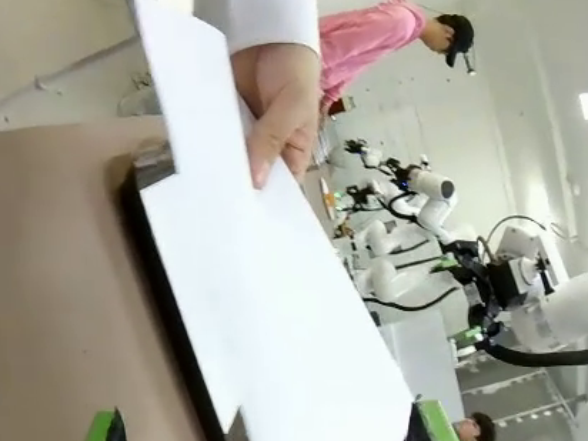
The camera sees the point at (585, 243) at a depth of 3.5 m.
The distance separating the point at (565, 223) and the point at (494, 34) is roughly 1.6 m.
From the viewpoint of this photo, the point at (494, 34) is 3.9 m away.
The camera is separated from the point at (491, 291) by 0.7 m.
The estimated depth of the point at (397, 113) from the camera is 5.0 m.
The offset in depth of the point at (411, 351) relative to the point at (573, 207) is -1.1 m.
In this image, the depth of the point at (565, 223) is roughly 3.8 m.
